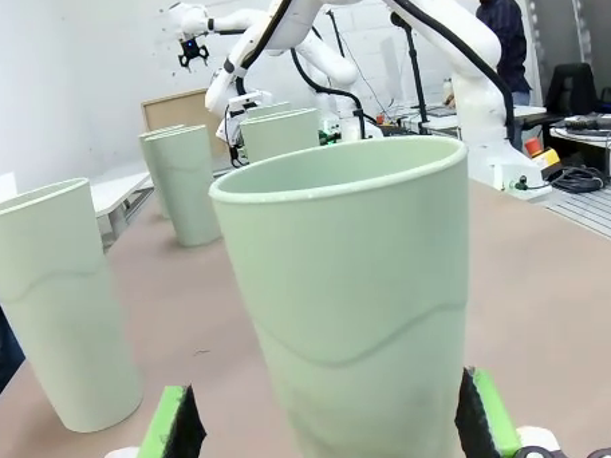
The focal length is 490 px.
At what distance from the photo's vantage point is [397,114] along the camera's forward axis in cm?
288.0

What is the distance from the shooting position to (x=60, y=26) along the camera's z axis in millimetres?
3076

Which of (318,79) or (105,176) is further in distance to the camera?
(105,176)

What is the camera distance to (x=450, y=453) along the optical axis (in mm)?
174

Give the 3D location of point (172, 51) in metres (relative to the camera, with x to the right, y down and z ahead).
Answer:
(-1.010, -1.362, 3.455)

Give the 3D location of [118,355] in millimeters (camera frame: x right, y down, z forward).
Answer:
(-124, 83, 298)

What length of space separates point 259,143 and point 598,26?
11.657ft

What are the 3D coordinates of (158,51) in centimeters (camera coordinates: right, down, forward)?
(-111.4, -136.6, 344.1)

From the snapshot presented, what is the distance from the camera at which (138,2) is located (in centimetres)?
331.6

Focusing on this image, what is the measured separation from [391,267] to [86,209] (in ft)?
0.702

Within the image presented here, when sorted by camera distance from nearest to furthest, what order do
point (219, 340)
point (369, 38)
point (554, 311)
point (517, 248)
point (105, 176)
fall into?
point (554, 311) < point (219, 340) < point (517, 248) < point (105, 176) < point (369, 38)

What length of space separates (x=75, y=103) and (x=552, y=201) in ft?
10.594

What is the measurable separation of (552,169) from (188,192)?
91.1 cm

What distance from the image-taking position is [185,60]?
7.363 ft

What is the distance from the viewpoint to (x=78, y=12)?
3248 millimetres

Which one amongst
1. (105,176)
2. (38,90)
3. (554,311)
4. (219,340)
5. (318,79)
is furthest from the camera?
(105,176)

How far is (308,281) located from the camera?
5.29 inches

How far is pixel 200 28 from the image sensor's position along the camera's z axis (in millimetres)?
2010

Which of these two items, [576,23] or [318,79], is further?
[576,23]

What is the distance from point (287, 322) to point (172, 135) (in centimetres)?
52.2

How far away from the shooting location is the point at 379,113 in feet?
10.232

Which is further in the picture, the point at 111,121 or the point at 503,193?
the point at 111,121

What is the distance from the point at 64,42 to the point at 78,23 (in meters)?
0.261
